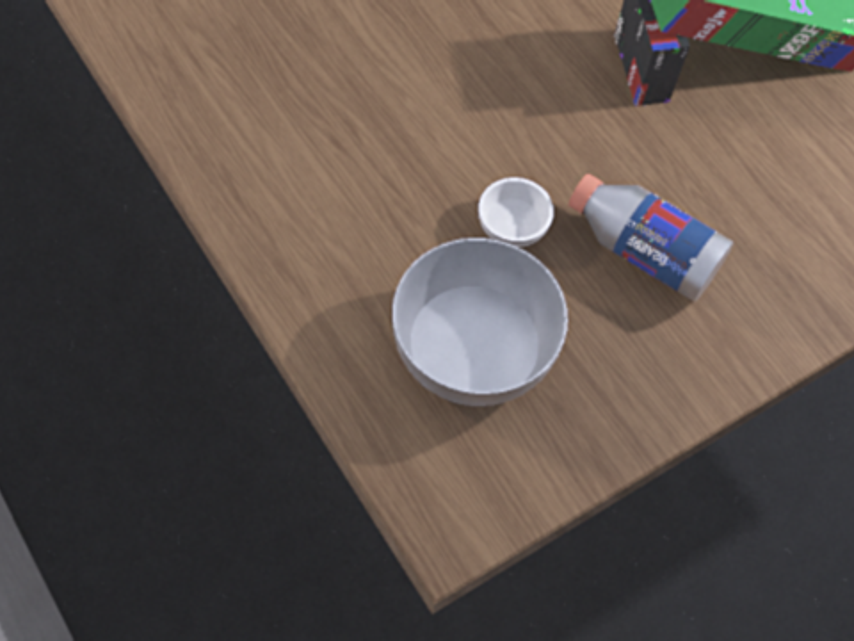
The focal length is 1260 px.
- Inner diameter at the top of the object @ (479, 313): 12.6 cm
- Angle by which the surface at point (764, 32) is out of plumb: 0 degrees
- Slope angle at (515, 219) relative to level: 0 degrees
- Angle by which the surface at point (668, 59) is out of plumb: 0 degrees
